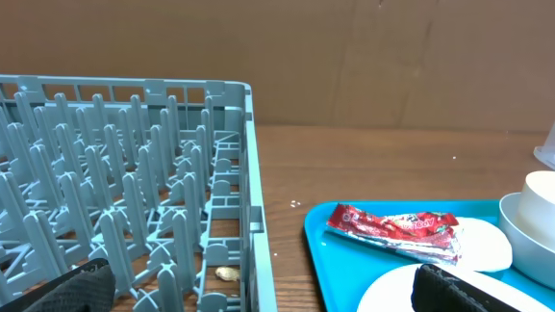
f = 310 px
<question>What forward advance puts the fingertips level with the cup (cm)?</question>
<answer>Approximately 15.9cm.</answer>
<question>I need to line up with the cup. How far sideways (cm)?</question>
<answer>Right by 25.3cm.</answer>
